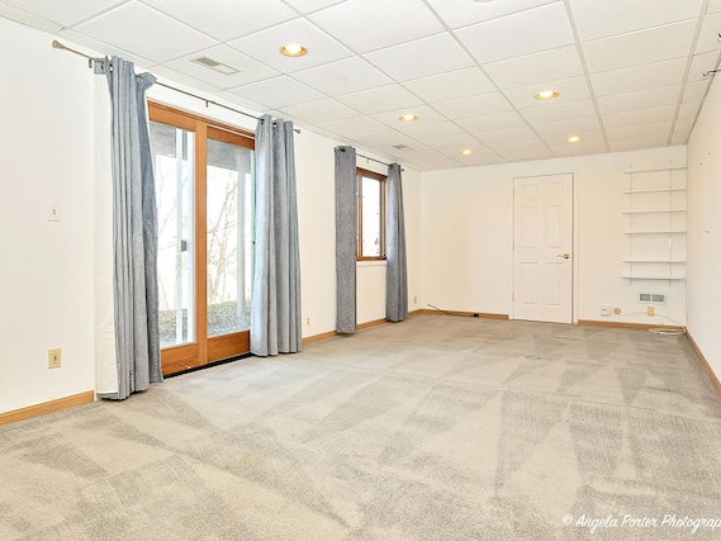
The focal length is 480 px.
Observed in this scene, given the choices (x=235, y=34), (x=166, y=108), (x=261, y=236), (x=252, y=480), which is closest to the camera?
(x=252, y=480)

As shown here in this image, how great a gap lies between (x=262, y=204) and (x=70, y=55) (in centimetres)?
194

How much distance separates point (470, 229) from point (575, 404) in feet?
15.6

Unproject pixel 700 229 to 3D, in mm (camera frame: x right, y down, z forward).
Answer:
(3229, -386, 4723)

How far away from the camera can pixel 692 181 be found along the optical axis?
17.6ft

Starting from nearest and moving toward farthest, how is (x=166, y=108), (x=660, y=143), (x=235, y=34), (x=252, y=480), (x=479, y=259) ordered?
(x=252, y=480) < (x=235, y=34) < (x=166, y=108) < (x=660, y=143) < (x=479, y=259)

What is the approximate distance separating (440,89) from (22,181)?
10.3ft

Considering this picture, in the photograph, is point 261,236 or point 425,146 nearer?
point 261,236

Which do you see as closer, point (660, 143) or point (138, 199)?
point (138, 199)

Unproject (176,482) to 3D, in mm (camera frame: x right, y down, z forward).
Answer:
(-805, 926, 2080)

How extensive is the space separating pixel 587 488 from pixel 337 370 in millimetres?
2330

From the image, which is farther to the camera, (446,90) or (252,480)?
(446,90)

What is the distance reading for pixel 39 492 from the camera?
1.97m

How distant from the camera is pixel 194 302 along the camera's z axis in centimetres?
410

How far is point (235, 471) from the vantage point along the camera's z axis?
7.15 feet

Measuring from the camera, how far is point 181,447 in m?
2.44

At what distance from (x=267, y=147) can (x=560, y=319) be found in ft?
15.9

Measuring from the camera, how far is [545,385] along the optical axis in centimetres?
368

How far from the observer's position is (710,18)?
2.87 metres

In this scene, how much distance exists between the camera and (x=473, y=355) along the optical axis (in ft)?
15.6

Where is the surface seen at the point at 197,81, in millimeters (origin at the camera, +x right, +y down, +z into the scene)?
(-1315, -1516, 3825)

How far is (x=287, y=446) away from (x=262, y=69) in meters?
2.68

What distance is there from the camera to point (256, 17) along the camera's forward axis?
110 inches
